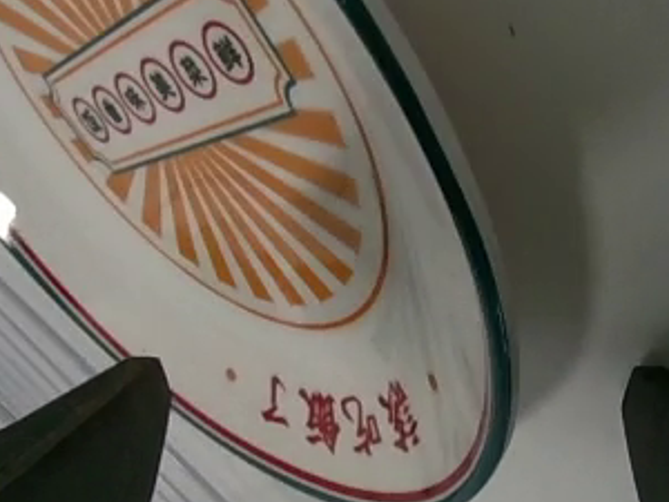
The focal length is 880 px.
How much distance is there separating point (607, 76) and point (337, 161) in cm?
5.9

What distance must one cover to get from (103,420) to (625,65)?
0.274ft

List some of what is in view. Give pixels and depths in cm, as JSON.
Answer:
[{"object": "plate", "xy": [146, 94], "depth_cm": 19.0}]

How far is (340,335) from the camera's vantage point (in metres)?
0.200

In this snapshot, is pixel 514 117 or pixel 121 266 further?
pixel 121 266

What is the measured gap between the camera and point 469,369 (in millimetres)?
155

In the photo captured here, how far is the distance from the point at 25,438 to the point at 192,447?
257 mm

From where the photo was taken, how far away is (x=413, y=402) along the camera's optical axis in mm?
182

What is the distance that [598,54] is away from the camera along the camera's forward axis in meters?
0.108

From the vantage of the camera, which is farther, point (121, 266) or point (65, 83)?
point (121, 266)

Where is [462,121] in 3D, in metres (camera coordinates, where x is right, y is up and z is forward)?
(0.020, 0.020, 0.134)

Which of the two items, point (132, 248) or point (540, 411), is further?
point (132, 248)

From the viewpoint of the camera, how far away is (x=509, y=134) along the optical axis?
0.129 m

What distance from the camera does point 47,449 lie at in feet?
0.348

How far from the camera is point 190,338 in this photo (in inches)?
9.98

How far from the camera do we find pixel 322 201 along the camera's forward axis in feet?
0.556

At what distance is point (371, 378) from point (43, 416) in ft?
0.293

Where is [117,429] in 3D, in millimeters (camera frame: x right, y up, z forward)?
(-31, -26, 128)
